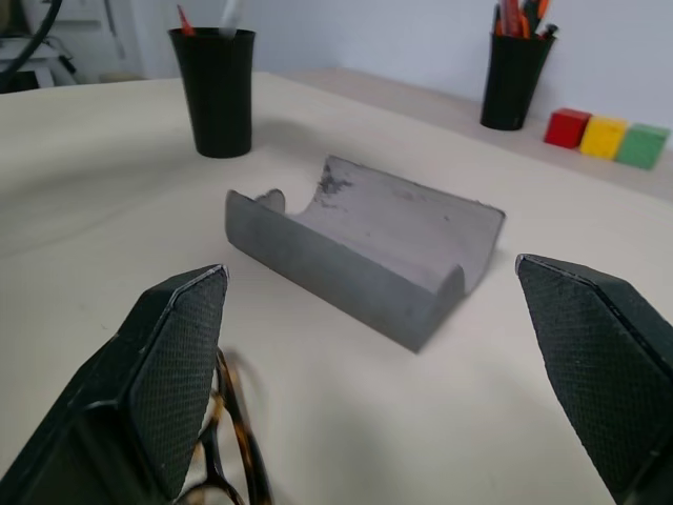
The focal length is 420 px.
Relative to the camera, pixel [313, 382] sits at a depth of 20 cm.
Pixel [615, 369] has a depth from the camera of 7 cm.
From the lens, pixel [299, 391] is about 19 cm away.
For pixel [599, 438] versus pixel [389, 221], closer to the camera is pixel [599, 438].
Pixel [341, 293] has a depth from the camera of 24 cm.
